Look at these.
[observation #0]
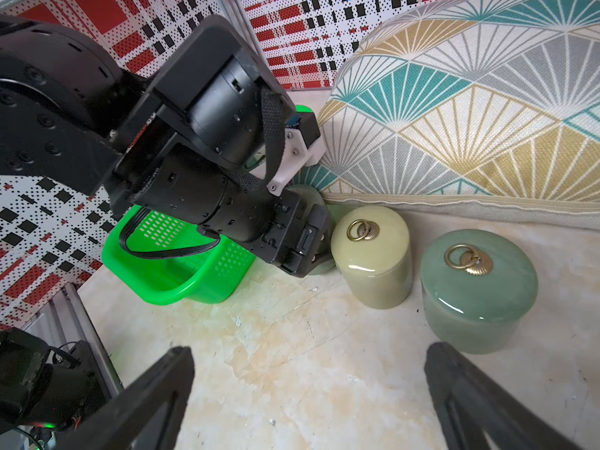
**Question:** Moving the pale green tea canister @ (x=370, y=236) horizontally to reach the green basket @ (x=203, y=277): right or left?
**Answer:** left

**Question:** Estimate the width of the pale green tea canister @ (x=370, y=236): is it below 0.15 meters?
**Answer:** yes

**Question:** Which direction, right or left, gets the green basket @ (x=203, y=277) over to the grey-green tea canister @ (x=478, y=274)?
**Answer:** right

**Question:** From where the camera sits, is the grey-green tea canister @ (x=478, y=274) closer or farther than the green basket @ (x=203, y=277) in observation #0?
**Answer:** closer

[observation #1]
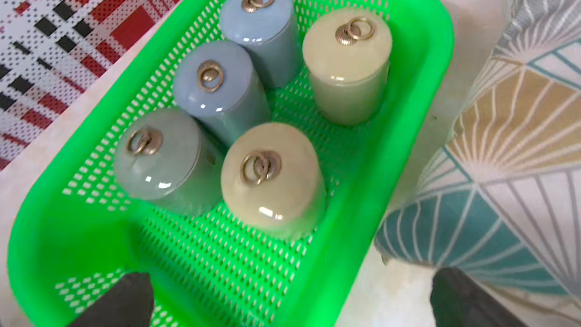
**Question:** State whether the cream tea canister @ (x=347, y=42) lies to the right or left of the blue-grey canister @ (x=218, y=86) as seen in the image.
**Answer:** right

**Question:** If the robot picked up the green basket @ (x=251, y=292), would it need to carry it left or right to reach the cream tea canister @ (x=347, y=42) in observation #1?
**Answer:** right

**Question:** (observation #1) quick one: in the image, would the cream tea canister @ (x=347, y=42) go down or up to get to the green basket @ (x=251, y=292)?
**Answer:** down

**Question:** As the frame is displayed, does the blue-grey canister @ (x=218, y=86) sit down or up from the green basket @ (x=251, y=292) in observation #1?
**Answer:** up

